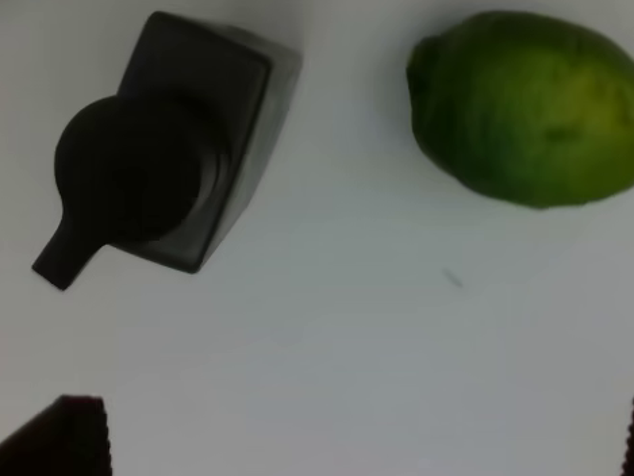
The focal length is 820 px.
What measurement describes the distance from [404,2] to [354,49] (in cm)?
2.2

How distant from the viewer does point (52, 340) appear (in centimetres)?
31.3

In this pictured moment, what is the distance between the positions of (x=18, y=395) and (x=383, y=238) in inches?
6.04

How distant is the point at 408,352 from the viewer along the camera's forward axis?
297mm

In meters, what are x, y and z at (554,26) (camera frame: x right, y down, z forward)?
(0.068, -0.061, 0.235)

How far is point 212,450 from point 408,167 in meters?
0.13

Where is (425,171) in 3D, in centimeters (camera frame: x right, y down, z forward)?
(3.7, -2.3, 28.0)

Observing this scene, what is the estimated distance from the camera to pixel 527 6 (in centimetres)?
26.1

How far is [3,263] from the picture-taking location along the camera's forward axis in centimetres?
30.7

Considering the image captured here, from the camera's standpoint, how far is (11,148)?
29.5 cm

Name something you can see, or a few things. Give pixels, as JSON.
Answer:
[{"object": "pump bottle", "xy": [164, 165]}]

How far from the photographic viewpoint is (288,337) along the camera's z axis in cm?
30.1

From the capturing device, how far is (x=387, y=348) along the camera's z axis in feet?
0.98

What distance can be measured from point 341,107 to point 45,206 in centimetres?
11.3

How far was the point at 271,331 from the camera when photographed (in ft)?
0.99
